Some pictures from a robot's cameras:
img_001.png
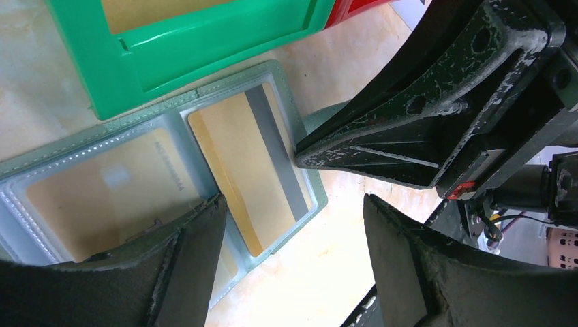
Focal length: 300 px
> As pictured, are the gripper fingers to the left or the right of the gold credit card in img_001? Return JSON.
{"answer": "right"}
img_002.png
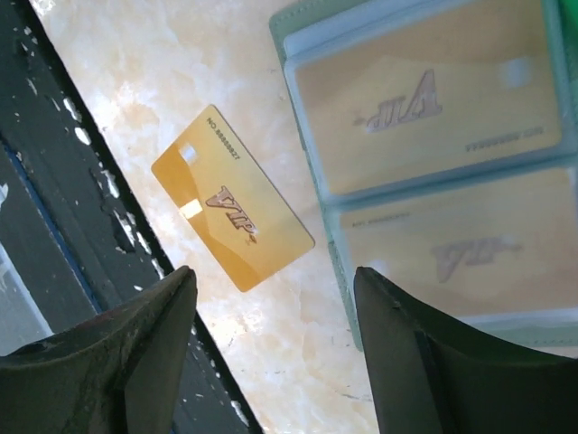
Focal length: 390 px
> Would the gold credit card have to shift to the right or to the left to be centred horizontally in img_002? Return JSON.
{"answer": "left"}
